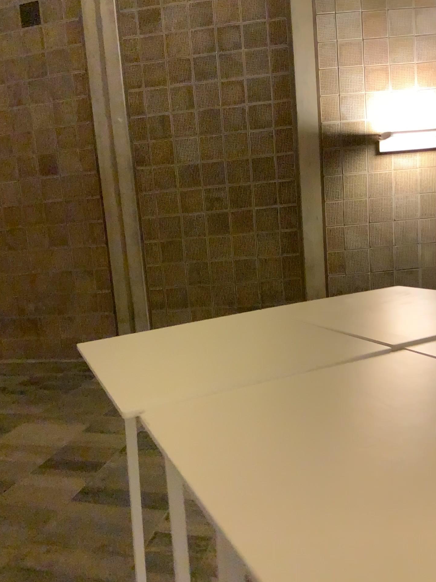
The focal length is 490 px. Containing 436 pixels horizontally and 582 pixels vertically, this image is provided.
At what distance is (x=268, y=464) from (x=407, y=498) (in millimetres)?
171

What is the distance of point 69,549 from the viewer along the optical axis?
91.0 inches

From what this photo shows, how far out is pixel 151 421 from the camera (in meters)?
0.81

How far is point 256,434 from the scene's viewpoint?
714mm

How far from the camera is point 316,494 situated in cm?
55

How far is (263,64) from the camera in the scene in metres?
4.74

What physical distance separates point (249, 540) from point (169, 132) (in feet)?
15.9

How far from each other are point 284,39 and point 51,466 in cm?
425

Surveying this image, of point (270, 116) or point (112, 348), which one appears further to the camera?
point (270, 116)

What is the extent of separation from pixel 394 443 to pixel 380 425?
0.06m

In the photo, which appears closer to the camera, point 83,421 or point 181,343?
point 181,343

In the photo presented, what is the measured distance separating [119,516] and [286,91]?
4.01 meters

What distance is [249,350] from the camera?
1.15m

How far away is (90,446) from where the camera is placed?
11.0 ft

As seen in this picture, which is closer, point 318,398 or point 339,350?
point 318,398

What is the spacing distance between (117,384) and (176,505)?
40 centimetres

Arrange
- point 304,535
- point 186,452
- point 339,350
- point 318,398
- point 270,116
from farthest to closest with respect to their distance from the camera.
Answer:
1. point 270,116
2. point 339,350
3. point 318,398
4. point 186,452
5. point 304,535

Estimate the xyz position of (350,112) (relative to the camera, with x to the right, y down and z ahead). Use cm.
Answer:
(134, -180, 487)

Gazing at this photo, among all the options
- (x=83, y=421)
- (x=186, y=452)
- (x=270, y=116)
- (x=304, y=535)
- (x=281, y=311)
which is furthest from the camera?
(x=270, y=116)

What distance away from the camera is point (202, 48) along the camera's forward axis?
477cm

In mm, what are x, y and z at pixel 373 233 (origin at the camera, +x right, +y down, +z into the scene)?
(1593, -589, 4973)

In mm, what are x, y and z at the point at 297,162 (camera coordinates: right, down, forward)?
(800, -1283, 4839)

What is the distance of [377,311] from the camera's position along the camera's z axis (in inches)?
56.1
